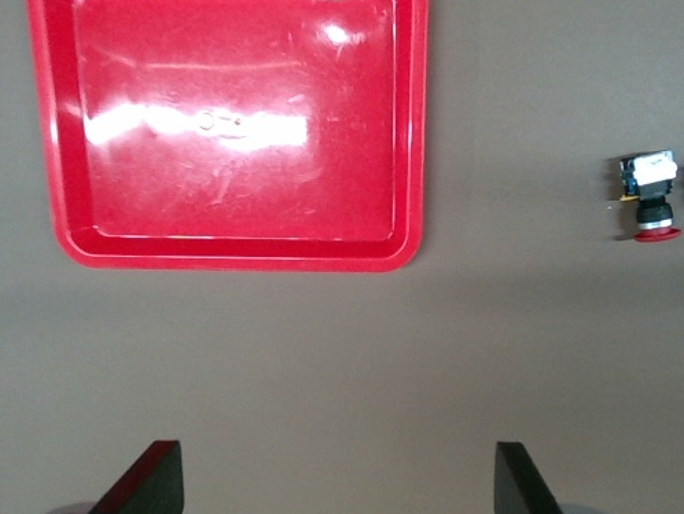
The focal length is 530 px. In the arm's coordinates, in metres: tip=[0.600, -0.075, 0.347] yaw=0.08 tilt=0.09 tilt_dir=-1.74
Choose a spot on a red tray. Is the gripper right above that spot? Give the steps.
Red tray: pixel (232, 98)
Going straight down, the gripper lands at: (370, 273)
Gap right in the picture ≈ -0.120 m
Gap up in the picture ≈ 0.163 m
Picture right, in the arm's axes = (cos(yaw), sin(yaw)) = (cos(0.08), sin(0.08)) = (0.997, 0.080)
Picture up, in the arm's axes = (-sin(yaw), cos(yaw)) = (-0.080, 0.997)
Move = gap right · picture right + gap up · picture up = -0.120 · (0.997, 0.080) + 0.163 · (-0.080, 0.997) = (-0.133, 0.153) m
Goal = tip + move = (0.600, -0.075) + (-0.133, 0.153) = (0.467, 0.078) m
Length of the move = √((-0.133)² + 0.153²) = 0.203 m
Lined up (within 0.02 m)? 0.203 ≥ 0.02, so no
